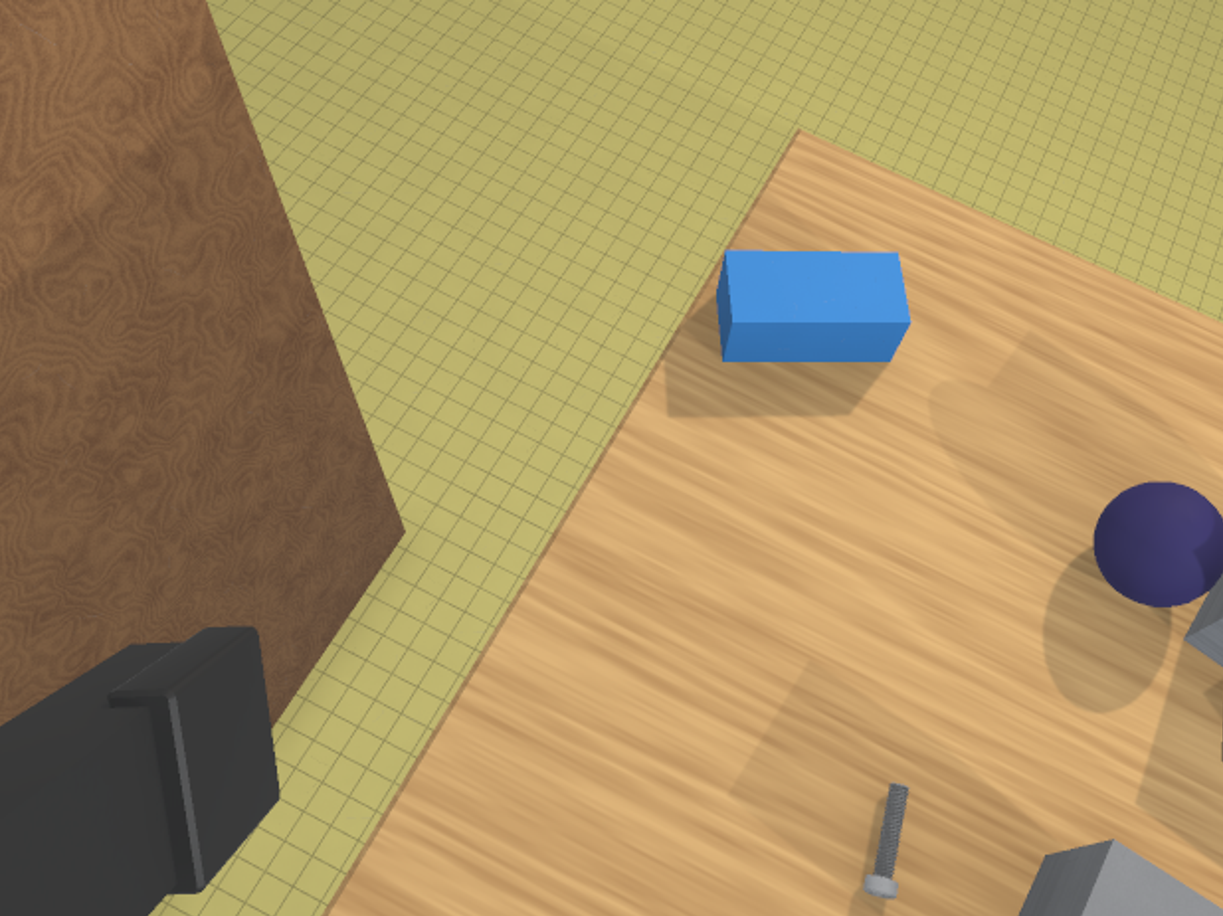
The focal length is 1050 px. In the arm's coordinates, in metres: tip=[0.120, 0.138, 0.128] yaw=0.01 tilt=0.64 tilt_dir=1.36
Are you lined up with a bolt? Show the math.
Bolt: pixel (887, 845)
Going straight down, the gripper lands at: (640, 856)
Gap right in the image ≈ 0.069 m
Gap up in the image ≈ 0.001 m
Image right, in the arm's axes = (cos(yaw), sin(yaw)) = (cos(0.01), sin(0.01)) = (1.000, 0.010)
Image up, in the arm's axes = (-sin(yaw), cos(yaw)) = (-0.010, 1.000)
Move = gap right × image right + gap up × image up = 0.069 × (1.000, 0.010) + 0.001 × (-0.010, 1.000) = (0.069, 0.002) m
Target = tip + move = (0.120, 0.138) + (0.069, 0.002) = (0.189, 0.140) m
Distance to move = √(0.069² + 0.002²) = 0.069 m
Lined up (within 0.02 m)? 0.069 ≥ 0.02, so no
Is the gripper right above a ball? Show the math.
Ball: pixel (1160, 545)
Going straight down, the gripper lands at: (640, 856)
Gap right in the image ≈ 0.154 m
Gap up in the image ≈ 0.081 m
Image right, in the arm's axes = (cos(yaw), sin(yaw)) = (cos(0.01), sin(0.01)) = (1.000, 0.010)
Image up, in the arm's axes = (-sin(yaw), cos(yaw)) = (-0.010, 1.000)
Move = gap right × image right + gap up × image up = 0.154 × (1.000, 0.010) + 0.081 × (-0.010, 1.000) = (0.153, 0.083) m
Target = tip + move = (0.120, 0.138) + (0.153, 0.083) = (0.273, 0.221) m
Distance to move = √(0.153² + 0.083²) = 0.174 m
Lined up (within 0.02 m)? 0.174 ≥ 0.02, so no
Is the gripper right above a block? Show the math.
Block: pixel (810, 307)
Going straight down, the gripper lands at: (640, 856)
Gap right in the image ≈ 0.055 m
Gap up in the image ≈ 0.168 m
Image right, in the arm's axes = (cos(yaw), sin(yaw)) = (cos(0.01), sin(0.01)) = (1.000, 0.010)
Image up, in the arm's axes = (-sin(yaw), cos(yaw)) = (-0.010, 1.000)
Move = gap right × image right + gap up × image up = 0.055 × (1.000, 0.010) + 0.168 × (-0.010, 1.000) = (0.053, 0.169) m
Target = tip + move = (0.120, 0.138) + (0.053, 0.169) = (0.173, 0.307) m
Distance to move = √(0.053² + 0.169²) = 0.177 m
Lined up (within 0.02 m)? 0.177 ≥ 0.02, so no
